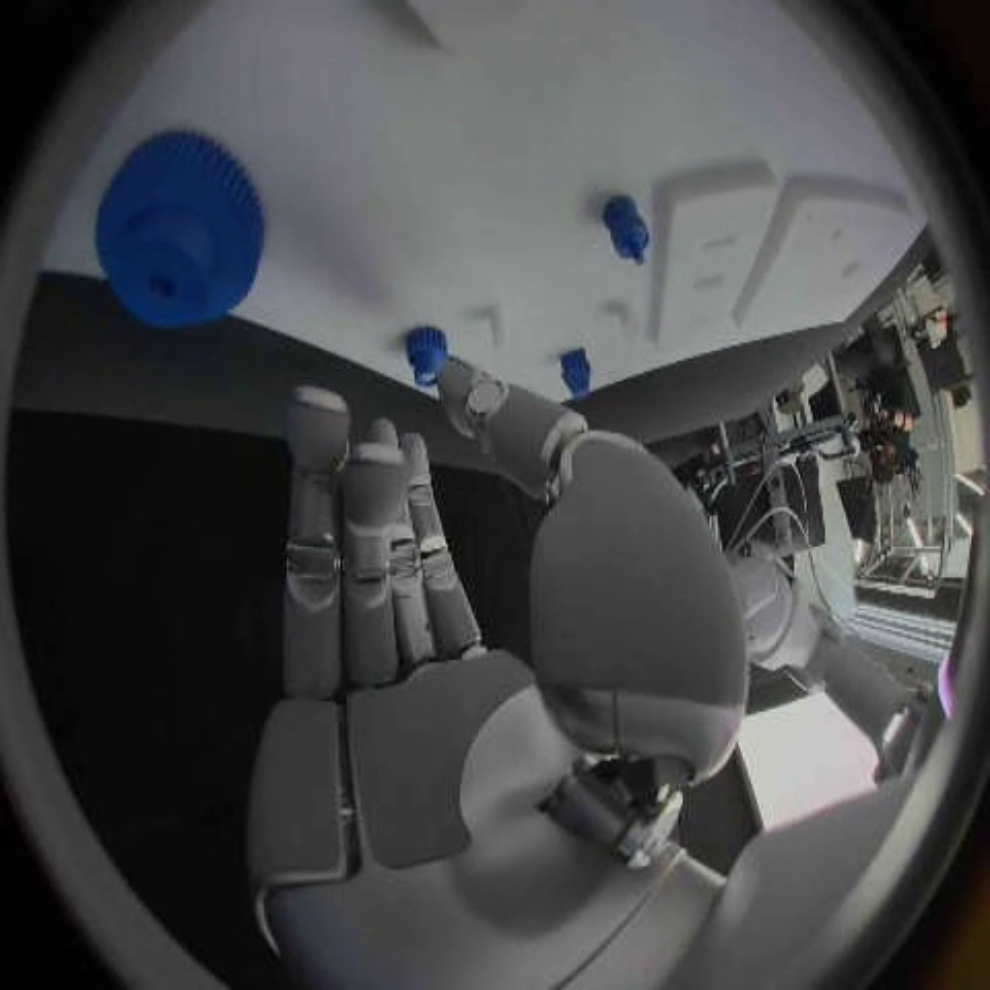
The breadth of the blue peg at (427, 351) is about 1 inch.
